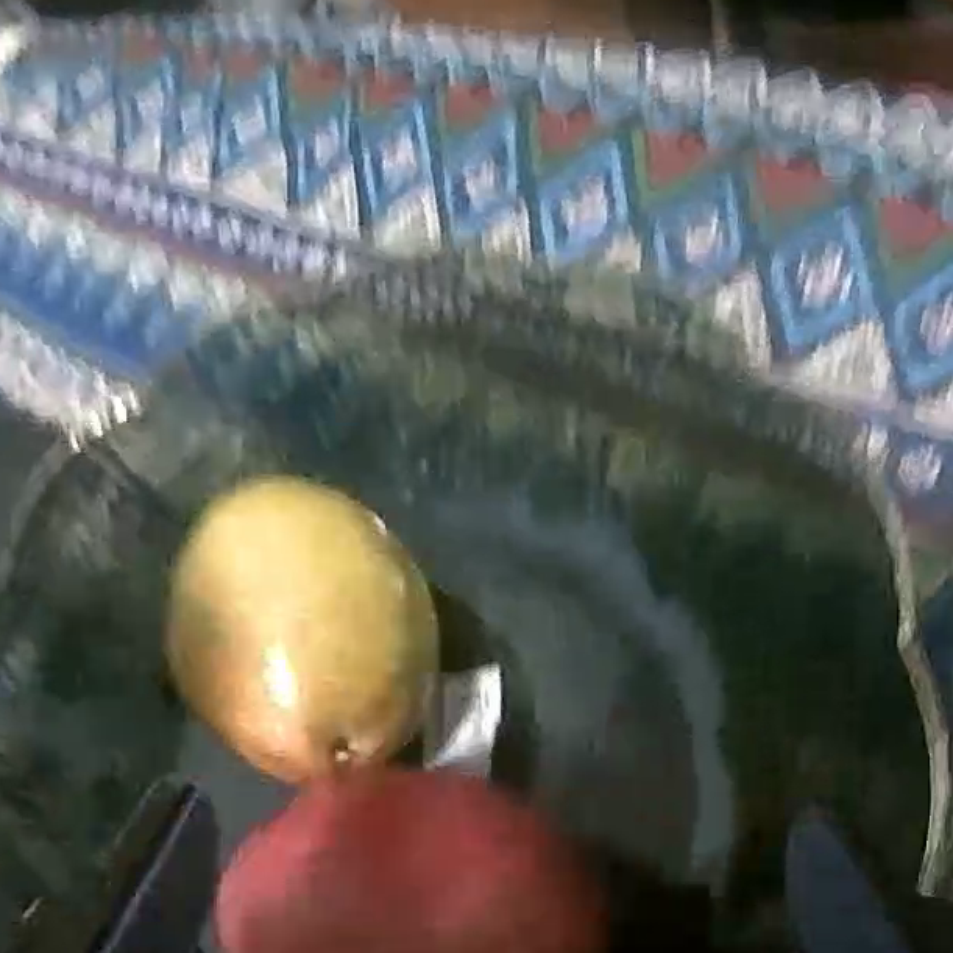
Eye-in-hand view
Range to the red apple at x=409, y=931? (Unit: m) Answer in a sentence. From the lens, the red apple at x=409, y=931 is about 0.141 m away.
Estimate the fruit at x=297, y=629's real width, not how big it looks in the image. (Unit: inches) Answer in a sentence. The fruit at x=297, y=629 measures 2.5 in across.
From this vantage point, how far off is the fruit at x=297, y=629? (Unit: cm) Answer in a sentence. The fruit at x=297, y=629 is at a depth of 18.5 cm.
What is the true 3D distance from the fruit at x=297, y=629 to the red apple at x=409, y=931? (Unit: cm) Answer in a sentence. A straight line from the fruit at x=297, y=629 to the red apple at x=409, y=931 would be 6.7 cm long.
